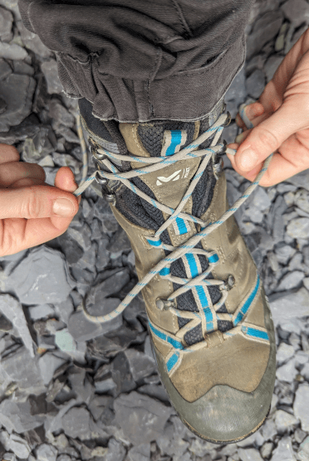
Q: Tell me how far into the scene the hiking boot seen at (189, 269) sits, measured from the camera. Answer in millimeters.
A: 384 mm
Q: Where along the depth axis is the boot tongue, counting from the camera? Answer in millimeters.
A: 318 mm
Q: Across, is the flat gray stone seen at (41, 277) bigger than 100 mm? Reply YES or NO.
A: NO
